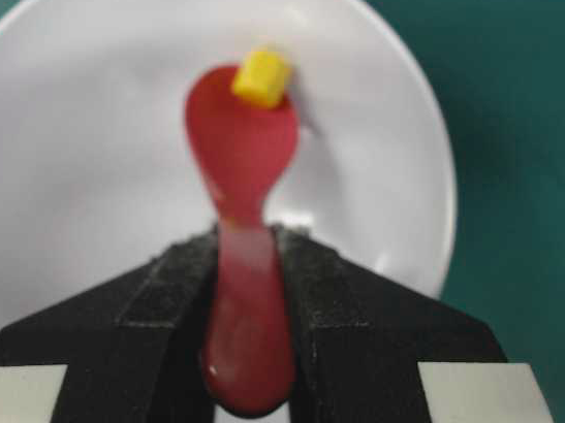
Q: What distance is point [156, 29] from the camera at (cm)? Round it.
A: 23 cm
Q: Point [149, 133] or point [91, 1], farther from camera?
A: point [149, 133]
Q: Say the depth of point [137, 67]. (in cm) Round it.
A: 24 cm
